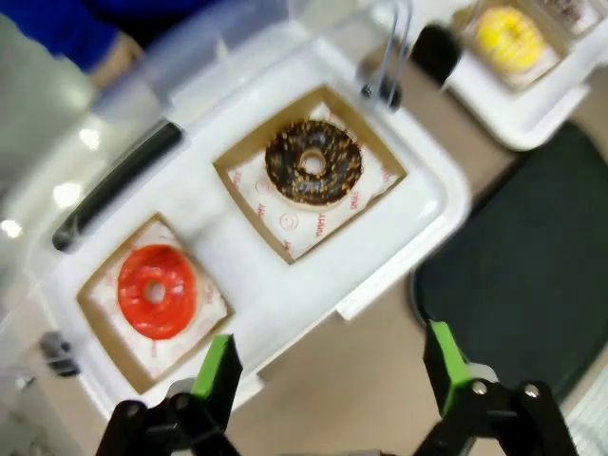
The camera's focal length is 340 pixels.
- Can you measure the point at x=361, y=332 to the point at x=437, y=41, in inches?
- 12.3 inches
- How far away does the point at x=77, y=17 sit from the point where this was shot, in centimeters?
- 31.9 centimeters
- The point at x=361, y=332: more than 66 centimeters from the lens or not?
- No
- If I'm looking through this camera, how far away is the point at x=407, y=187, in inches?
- 13.4 inches
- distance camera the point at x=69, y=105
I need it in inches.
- 58.0 inches
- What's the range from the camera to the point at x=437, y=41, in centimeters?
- 30.5 centimeters
